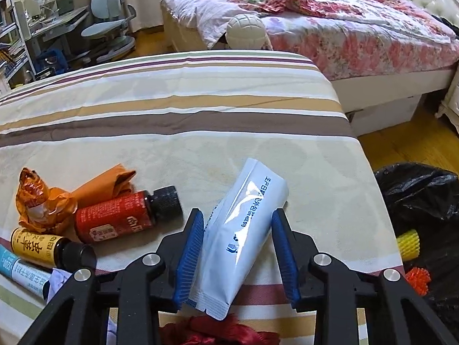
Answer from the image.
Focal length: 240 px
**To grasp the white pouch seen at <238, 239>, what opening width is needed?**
roughly 29 millimetres

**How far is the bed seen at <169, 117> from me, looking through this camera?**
I'd estimate 214 millimetres.

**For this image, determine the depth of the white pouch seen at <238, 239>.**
It's roughly 108 millimetres from the lens.

